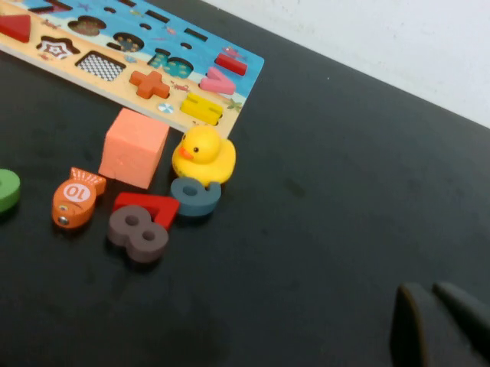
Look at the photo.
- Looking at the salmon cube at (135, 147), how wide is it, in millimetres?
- About 38 millimetres, judging by the image.
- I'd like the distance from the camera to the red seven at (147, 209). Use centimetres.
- 30.6 centimetres from the camera.
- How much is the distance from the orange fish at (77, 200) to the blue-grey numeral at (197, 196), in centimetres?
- About 8.1 centimetres.
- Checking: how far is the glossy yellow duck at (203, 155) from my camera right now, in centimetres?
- It's 33.3 centimetres away.
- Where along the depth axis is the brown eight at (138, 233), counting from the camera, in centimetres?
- Maybe 28.7 centimetres.
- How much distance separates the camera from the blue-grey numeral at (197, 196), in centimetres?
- About 32.8 centimetres.
